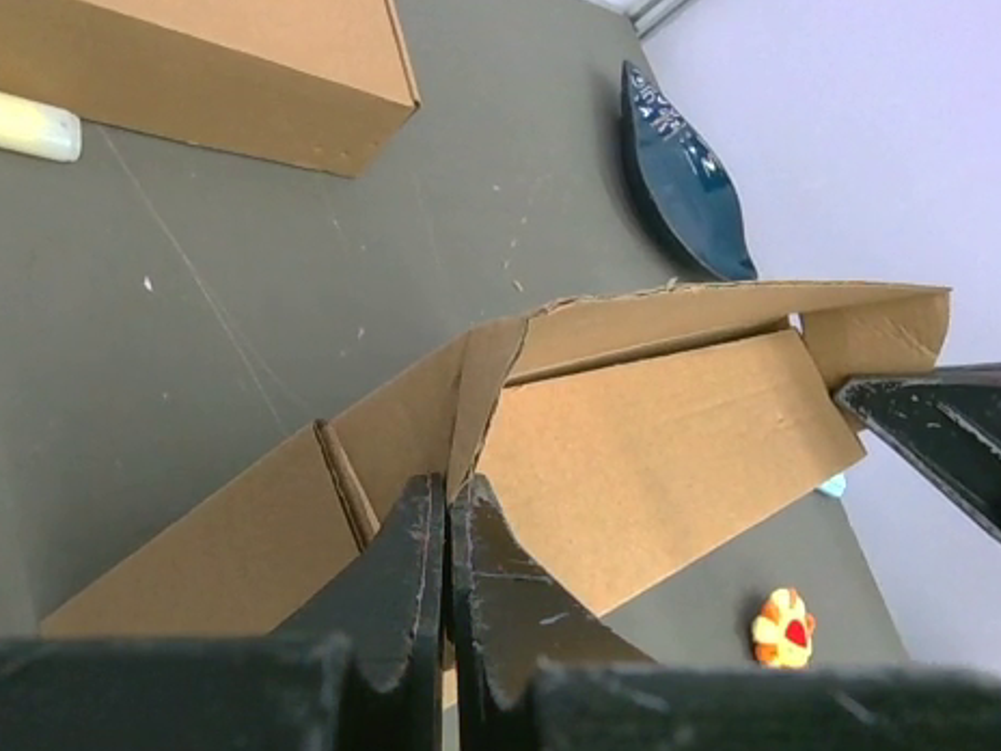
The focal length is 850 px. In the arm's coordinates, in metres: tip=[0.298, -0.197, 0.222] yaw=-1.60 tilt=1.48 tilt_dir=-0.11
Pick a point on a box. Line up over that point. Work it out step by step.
Box: at (197, 5)
Where the gripper would land: (65, 696)
Offset right in the image ~ -0.037 m, ignoring height (the point only appears right of the landing spot because of the viewpoint)
Offset up in the image ~ 0.269 m
Image right, in the arm's axes = (cos(yaw), sin(yaw)) = (cos(-1.60), sin(-1.60)) = (-0.029, -1.000)
Image up, in the arm's axes = (-sin(yaw), cos(yaw)) = (1.000, -0.029)
Move = offset right * image right + offset up * image up = -0.037 * (-0.029, -1.000) + 0.269 * (1.000, -0.029) = (0.270, 0.029) m
Goal = tip + move = (0.298, -0.197) + (0.270, 0.029) = (0.568, -0.168) m
Length of the move = sqrt(0.270**2 + 0.029**2) = 0.272 m
Already lined up (within 0.02 m)? 0.272 >= 0.02, so no
